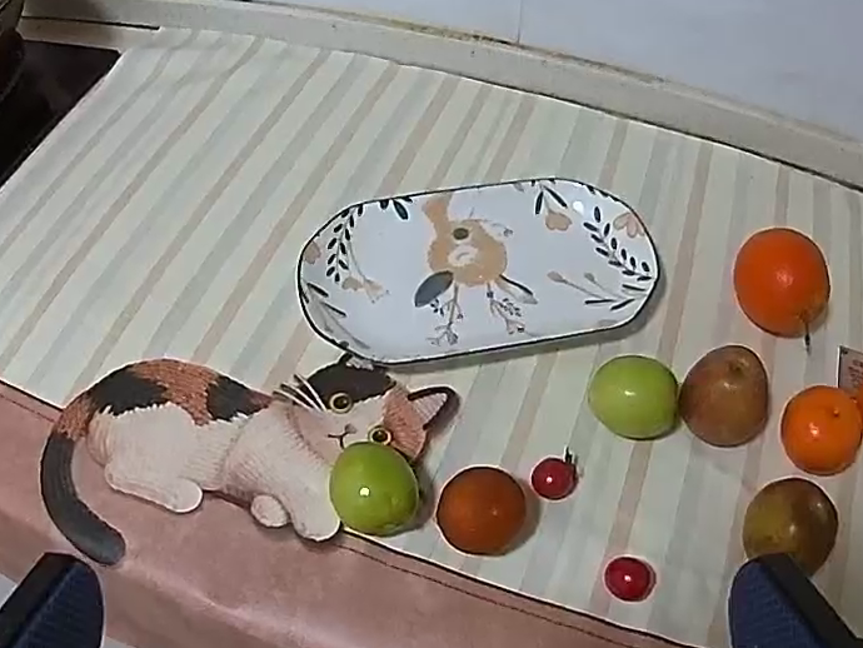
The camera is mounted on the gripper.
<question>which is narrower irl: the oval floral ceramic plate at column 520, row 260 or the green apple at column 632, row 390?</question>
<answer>the green apple</answer>
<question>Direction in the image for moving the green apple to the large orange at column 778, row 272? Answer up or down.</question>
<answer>up</answer>
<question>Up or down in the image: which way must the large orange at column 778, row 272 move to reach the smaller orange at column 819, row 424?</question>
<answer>down</answer>
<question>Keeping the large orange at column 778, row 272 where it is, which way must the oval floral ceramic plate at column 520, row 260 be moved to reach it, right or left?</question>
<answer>right</answer>
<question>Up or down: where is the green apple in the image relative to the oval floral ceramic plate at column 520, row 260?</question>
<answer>down</answer>
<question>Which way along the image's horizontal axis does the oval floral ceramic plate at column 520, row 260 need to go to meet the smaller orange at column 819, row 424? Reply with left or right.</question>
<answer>right</answer>
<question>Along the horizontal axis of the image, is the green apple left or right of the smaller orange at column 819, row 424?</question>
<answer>left</answer>
